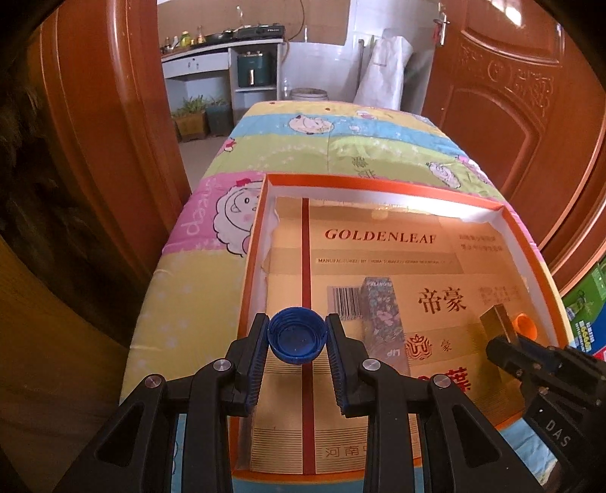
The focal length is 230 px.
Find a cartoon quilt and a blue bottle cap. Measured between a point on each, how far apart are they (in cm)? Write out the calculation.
Cartoon quilt: at (188, 319), depth ~ 15.3 cm
Blue bottle cap: at (297, 332), depth ~ 11.7 cm
Gap in the image plane ~ 8.0 cm
Depth gap = 15.3 - 11.7 = 3.6 cm
Total distance = sqrt(gap in the image plane**2 + depth gap**2) = sqrt(8.0**2 + 3.6**2) = 8.8 cm
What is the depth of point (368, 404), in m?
0.06
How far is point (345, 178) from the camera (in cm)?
20.8
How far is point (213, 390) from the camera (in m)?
0.06
